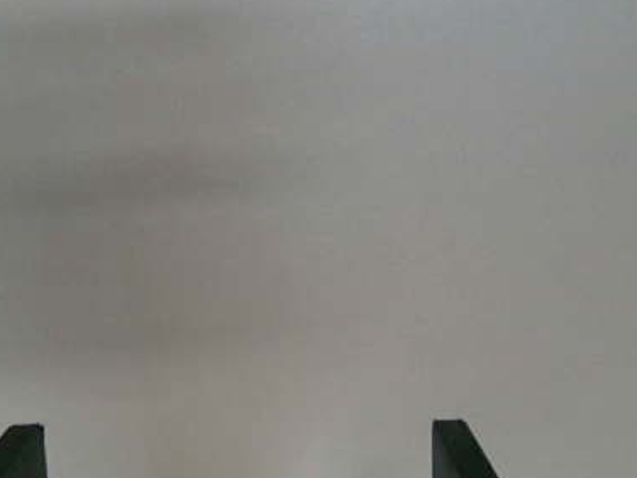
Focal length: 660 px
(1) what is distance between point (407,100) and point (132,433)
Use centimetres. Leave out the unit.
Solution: 39.2
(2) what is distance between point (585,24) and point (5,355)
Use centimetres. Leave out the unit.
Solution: 55.5
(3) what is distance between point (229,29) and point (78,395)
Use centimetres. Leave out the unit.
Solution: 35.6
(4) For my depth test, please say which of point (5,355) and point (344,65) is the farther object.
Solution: point (5,355)
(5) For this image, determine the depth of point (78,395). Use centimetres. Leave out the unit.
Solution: 59.6
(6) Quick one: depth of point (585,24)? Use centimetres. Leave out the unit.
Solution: 49.6
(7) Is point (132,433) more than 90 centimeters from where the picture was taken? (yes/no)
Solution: no
